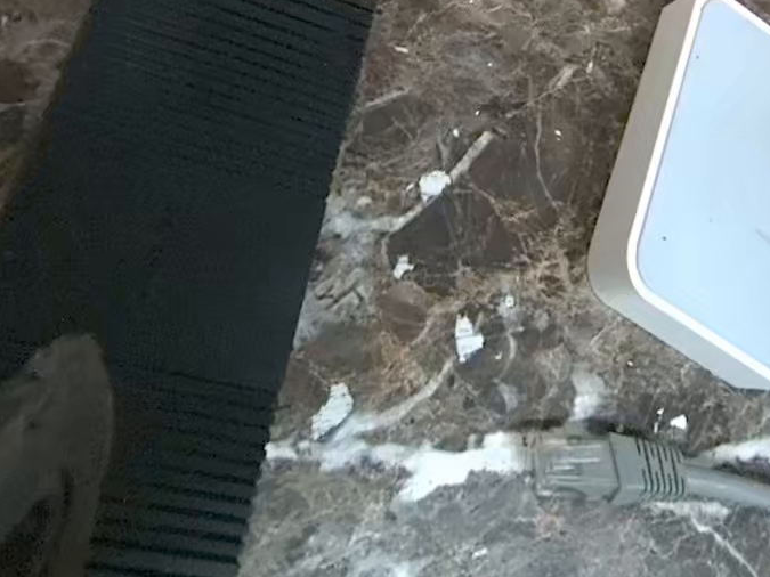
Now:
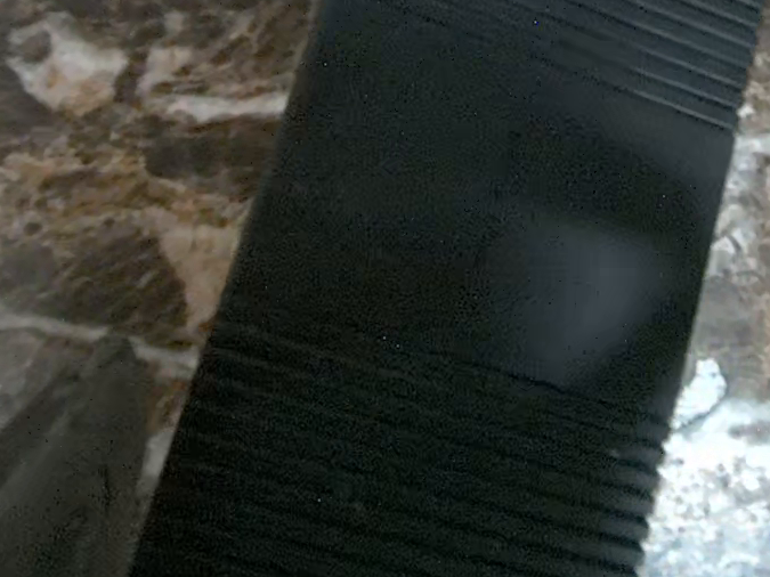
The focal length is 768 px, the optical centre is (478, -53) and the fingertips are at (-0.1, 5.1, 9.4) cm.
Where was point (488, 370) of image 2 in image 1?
[141, 368]
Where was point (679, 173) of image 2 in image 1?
[287, 227]
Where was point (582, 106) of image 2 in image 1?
[217, 187]
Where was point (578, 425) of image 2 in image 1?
[205, 400]
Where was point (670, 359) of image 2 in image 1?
[277, 352]
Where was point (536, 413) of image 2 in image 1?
[175, 395]
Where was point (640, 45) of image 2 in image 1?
[261, 145]
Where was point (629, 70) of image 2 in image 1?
[252, 162]
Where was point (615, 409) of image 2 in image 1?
[231, 387]
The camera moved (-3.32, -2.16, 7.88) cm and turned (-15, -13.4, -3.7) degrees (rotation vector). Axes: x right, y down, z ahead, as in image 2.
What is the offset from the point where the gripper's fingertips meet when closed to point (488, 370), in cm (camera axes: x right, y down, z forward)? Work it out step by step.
Match in image 1: (141, 368)
Lens distortion: small
Without the rotation = (141, 368) rotated by (15, 13.4, 3.7) degrees = (343, 102)
Parallax in y = 102 - 370 = -268 px
Pixels from centre = 102 - (-53) = 155 px
Depth = (focal length * move down - pixels from centre * move ahead) / parallax = (768 * (-2.16) - 155 * 7.88) / (-268) = (-1658.88 - 1221.4) / (-268) = -2880.28 / (-268) = 10.7 cm
Right of the camera: about 0.1 cm
Down from the camera: about 5.5 cm
From the fingertips = (right, down, depth) - fingertips = (0.1, 5.5, 10.7) - (-0.1, 5.1, 9.4) = (0.2, 0.4, 1.3) cm
Is that point where the fingertips would close? maybe
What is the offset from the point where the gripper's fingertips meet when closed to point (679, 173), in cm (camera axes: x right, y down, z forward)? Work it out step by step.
Match in image 1: (287, 227)
Lens distortion: small
Without the rotation = (287, 227) rotated by (15, 13.4, 3.7) degrees = (467, 3)
Parallax in x = 467 - 679 = -212 px
Pixels from centre = 467 - 478 = -11 px
Depth = (focal length * move right - pixels from centre * move ahead) / parallax = (768 * (-3.32) - (-11) * 7.88) / (-212) = (-2549.76 - (-86.68)) / (-212) = -2463.08 / (-212) = 11.6 cm
Right of the camera: about 3.0 cm
Down from the camera: about 3.2 cm
From the fingertips = (right, down, depth) - fingertips = (3.0, 3.2, 11.6) - (-0.1, 5.1, 9.4) = (3.1, -1.9, 2.2) cm
Is that point where the fingertips would close? no
